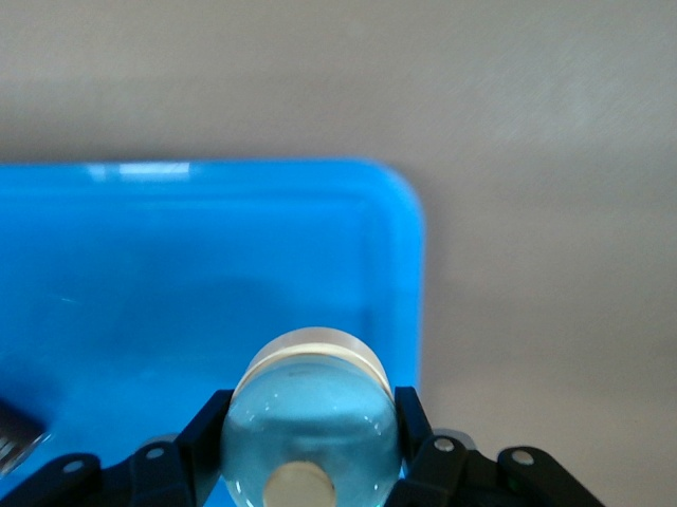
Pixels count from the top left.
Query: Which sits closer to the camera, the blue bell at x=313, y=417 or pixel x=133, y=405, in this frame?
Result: the blue bell at x=313, y=417
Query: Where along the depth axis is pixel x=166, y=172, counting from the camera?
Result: 193 mm
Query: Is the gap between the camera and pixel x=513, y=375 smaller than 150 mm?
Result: no
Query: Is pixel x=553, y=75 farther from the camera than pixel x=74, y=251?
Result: no
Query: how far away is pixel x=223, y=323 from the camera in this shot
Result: 245 mm
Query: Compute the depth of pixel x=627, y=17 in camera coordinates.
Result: 194 mm
